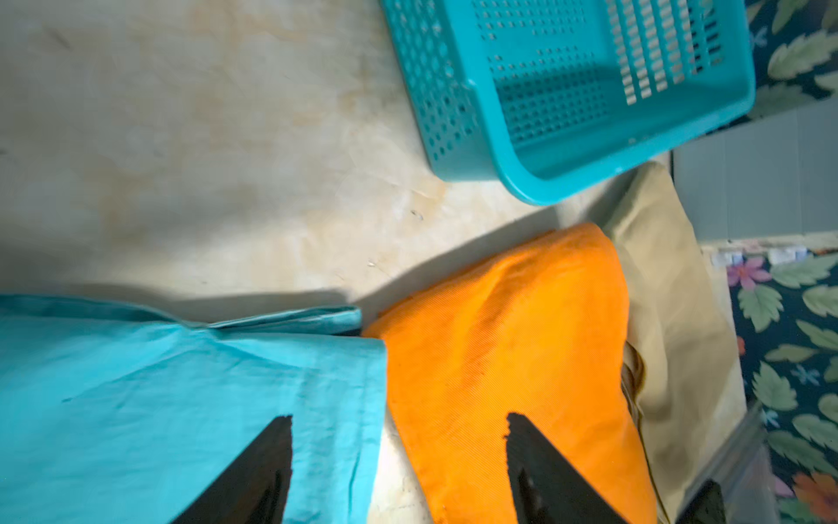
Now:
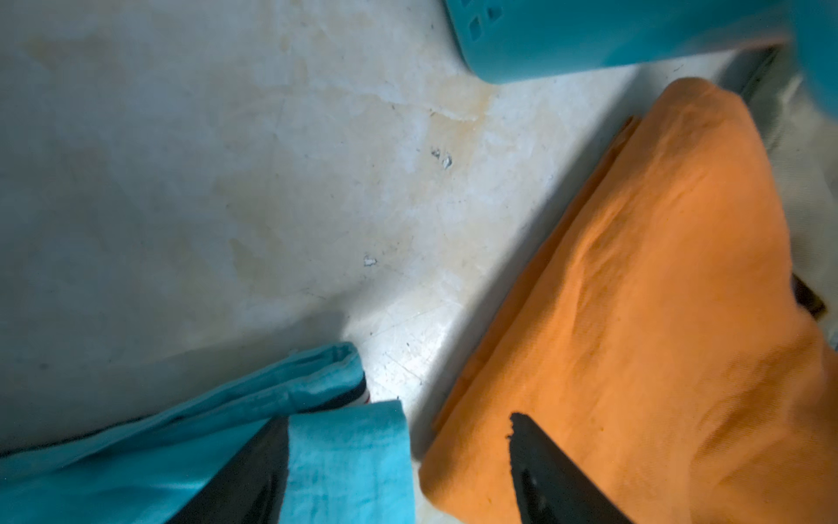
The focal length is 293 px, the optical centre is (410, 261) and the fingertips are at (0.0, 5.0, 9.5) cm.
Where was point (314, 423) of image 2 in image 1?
[335, 339]
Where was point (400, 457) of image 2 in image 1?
[380, 367]
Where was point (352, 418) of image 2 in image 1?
[356, 341]
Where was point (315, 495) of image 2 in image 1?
[330, 378]
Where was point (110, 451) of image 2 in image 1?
[229, 329]
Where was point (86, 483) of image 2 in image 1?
[220, 337]
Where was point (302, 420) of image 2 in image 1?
[328, 337]
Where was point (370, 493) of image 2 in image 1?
[361, 383]
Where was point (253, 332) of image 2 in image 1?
[305, 289]
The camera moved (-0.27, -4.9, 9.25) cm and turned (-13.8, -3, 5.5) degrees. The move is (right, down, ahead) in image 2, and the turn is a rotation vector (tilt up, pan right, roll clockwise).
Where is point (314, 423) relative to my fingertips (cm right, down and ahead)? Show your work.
Match in image 1: (335, 339)
Lens distortion: small
Without the rotation = (335, 339) rotated by (13.8, 3, -5.5) degrees = (358, 272)
Shift in y = 272 - 423 = -151 px
Pixels from centre = 272 - 261 = 11 px
Depth = (focal length * move down - pixels from centre * move ahead) / shift = (293 * (-4.9) - 11 * 9.25) / (-151) = (-1435.7 - 101.75) / (-151) = -1537.45 / (-151) = 10.2 cm
Right of the camera ≈ -3.3 cm
Down from the camera ≈ 5.3 cm
From the fingertips = (right, down, depth) - fingertips = (-3.3, 5.3, 10.2) - (0.0, 5.0, 9.5) = (-3.3, 0.3, 0.7) cm
Would closing now pinch that exact spot? maybe
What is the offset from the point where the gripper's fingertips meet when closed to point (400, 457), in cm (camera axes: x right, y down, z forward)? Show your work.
Match in image 1: (380, 367)
Lens distortion: small
Without the rotation = (380, 367) rotated by (13.8, 3, -5.5) degrees = (403, 294)
Shift in y = 294 - 457 = -163 px
Pixels from centre = 294 - 261 = 33 px
Depth = (focal length * move down - pixels from centre * move ahead) / shift = (293 * (-4.9) - 33 * 9.25) / (-163) = (-1435.7 - 305.25) / (-163) = -1740.95 / (-163) = 10.7 cm
Right of the camera ≈ -0.4 cm
Down from the camera ≈ 6.7 cm
From the fingertips = (right, down, depth) - fingertips = (-0.4, 6.7, 10.7) - (0.0, 5.0, 9.5) = (-0.4, 1.7, 1.2) cm
Would closing now pinch that exact spot? no
